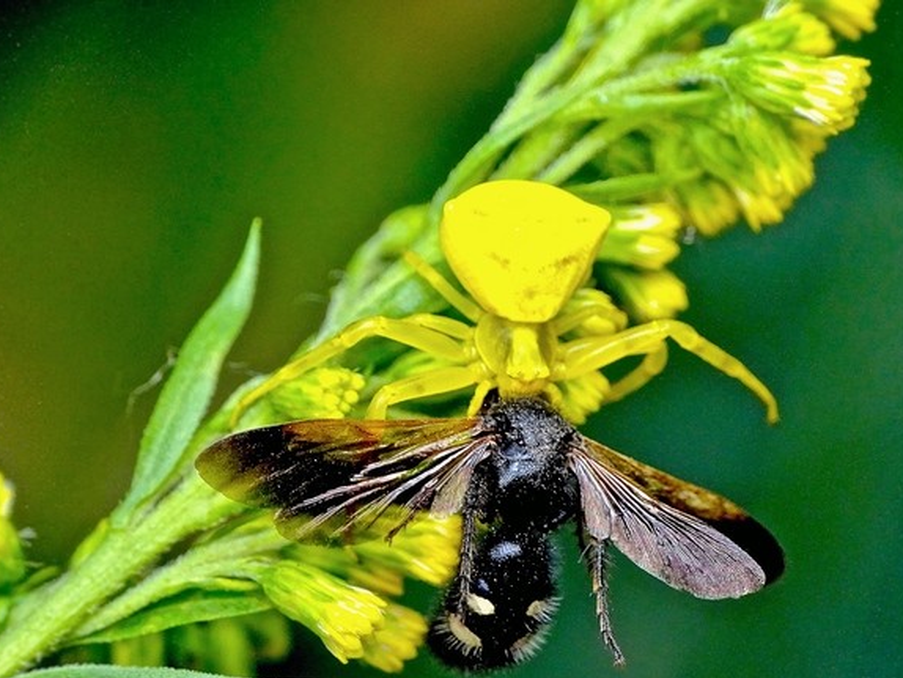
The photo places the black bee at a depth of 102 mm.
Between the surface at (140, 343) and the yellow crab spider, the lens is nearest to the yellow crab spider.
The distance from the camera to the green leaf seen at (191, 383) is 102 mm.
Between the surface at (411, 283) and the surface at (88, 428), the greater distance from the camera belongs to the surface at (88, 428).
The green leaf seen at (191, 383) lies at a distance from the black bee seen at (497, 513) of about 15 mm.
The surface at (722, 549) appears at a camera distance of 100 mm.
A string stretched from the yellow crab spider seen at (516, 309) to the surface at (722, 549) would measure 14 mm.
